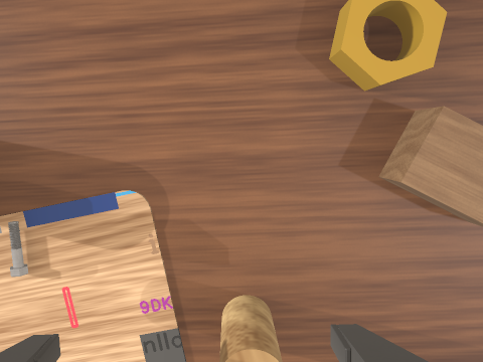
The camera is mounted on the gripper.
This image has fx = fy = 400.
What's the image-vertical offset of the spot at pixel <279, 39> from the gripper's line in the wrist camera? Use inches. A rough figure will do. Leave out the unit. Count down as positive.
-5

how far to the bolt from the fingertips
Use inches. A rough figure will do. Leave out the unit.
4

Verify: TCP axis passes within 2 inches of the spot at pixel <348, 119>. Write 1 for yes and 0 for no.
0

